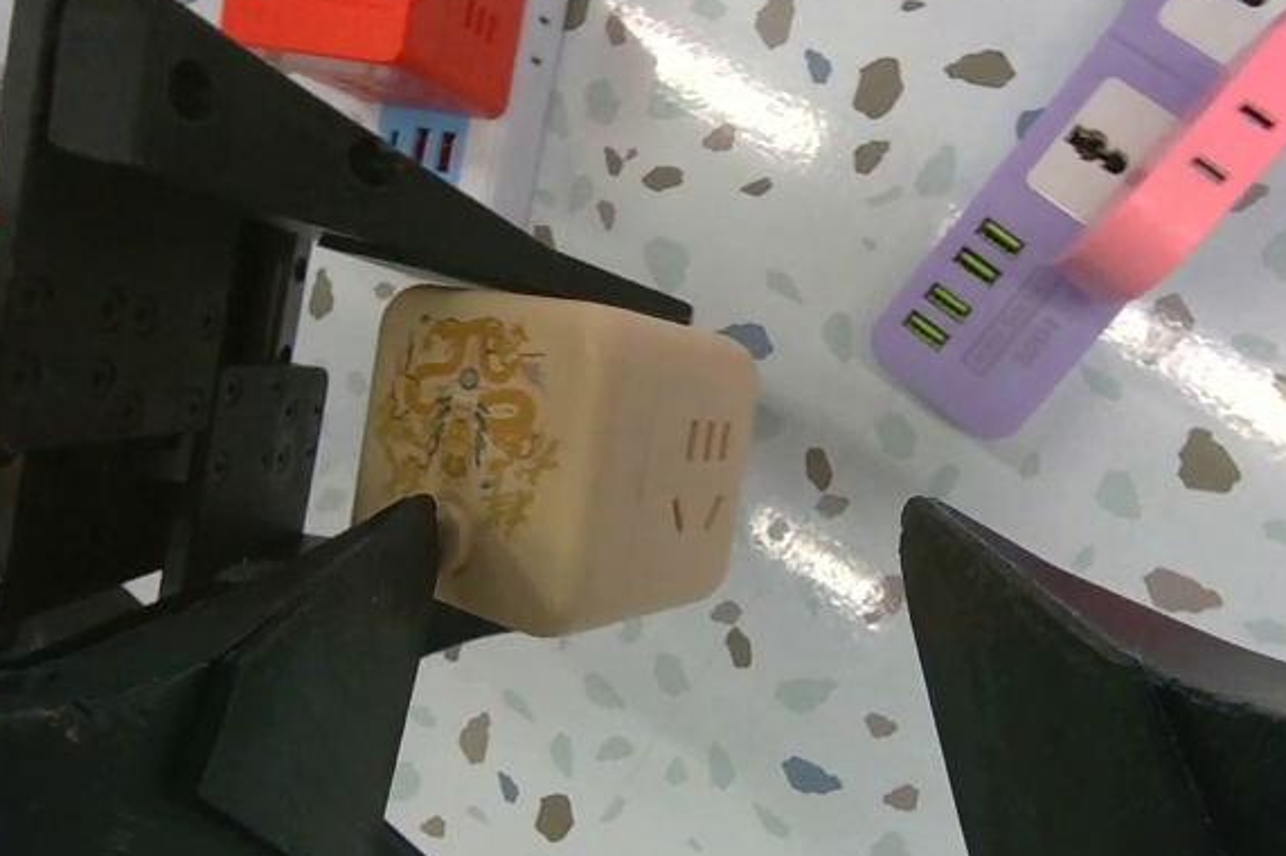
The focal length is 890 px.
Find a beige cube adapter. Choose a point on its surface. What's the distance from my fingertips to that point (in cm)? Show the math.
Where the fingertips would meet: at (667, 519), depth ≈ 14.9 cm
Beige cube adapter: at (579, 431), depth ≈ 14.3 cm
Forward = object depth - fingertip depth = 14.3 - 14.9 = -0.6 cm
Right of the fingertips ≈ -1.4 cm
Down from the fingertips ≈ -1.5 cm
Straight-line distance = √(forward² + right² + down²) = √((-0.6)² + (-1.4)² + (-1.5)²) = 2.1 cm
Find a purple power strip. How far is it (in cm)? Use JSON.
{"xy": [985, 370], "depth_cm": 24.2}
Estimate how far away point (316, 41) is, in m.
0.229
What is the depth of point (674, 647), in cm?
30.5
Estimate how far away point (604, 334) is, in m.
0.144
